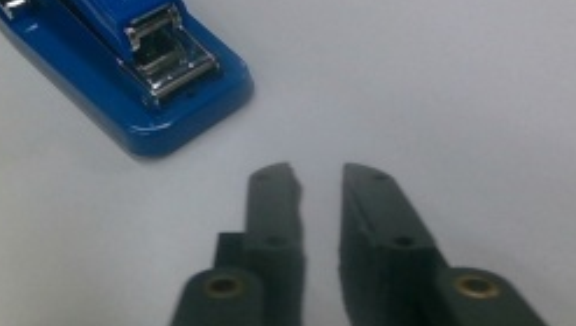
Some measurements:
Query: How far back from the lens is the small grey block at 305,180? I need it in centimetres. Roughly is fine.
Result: not in this picture
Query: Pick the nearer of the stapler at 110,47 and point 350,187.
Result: point 350,187
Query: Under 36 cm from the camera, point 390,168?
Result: yes
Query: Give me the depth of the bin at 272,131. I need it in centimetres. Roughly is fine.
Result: no bin in this image
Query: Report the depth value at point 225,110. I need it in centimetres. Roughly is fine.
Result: 17
